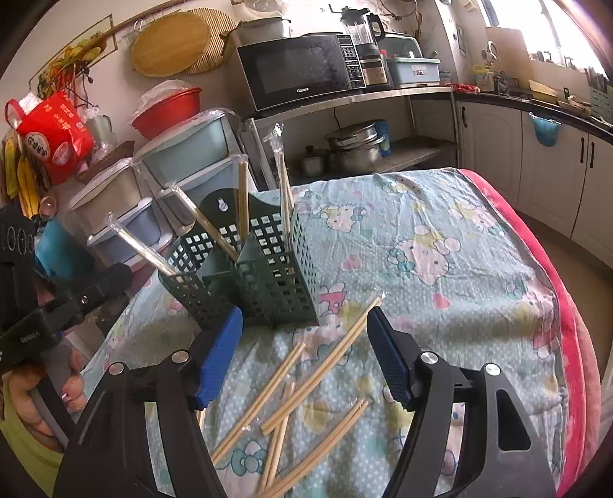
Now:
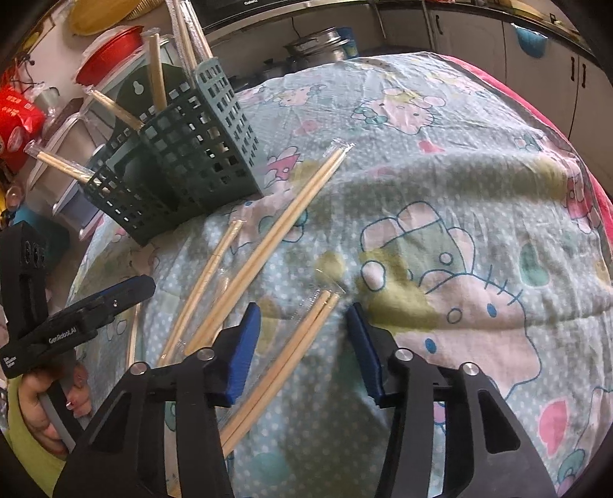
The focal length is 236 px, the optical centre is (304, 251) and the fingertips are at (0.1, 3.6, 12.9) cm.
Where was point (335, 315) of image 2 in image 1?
[365, 414]
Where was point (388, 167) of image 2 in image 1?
[409, 322]
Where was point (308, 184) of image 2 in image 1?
[354, 326]
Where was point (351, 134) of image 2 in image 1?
[386, 280]
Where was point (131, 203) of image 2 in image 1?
[207, 303]
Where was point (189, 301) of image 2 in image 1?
[263, 394]
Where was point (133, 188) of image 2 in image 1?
[214, 294]
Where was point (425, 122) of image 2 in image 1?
[441, 271]
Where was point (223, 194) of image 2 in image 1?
[288, 316]
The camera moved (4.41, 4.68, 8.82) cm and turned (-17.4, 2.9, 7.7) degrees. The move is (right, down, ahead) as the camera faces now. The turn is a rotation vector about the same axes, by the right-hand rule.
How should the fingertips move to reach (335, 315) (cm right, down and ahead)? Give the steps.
Same point in image 1: (365, 414)
Lens distortion: too large to triangulate
Estimated depth ≈ 11.9 cm
Right of the camera = (x − centre x) × depth / focal length = (335 − 304) × 11.9 / 236 = 1.6 cm
Down from the camera = (y − centre y) × depth / focal length = (315 − 251) × 11.9 / 236 = 3.2 cm
From the fingertips = (right, down, depth) − fingertips = (1.6, 3.2, 11.9) − (0.1, 3.6, 12.9) = (1.5, -0.4, -1.0) cm
Between the fingers? yes
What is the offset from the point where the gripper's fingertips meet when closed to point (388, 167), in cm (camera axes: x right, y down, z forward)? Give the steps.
Same point in image 1: (409, 322)
Lens distortion: too large to triangulate
Estimated depth ≈ 14.9 cm
Right of the camera ≈ 5.9 cm
Down from the camera ≈ -5.9 cm
From the fingertips = (right, down, depth) − fingertips = (5.9, -5.9, 14.9) − (0.1, 3.6, 12.9) = (5.8, -9.5, 2.0) cm
Between the fingers? no
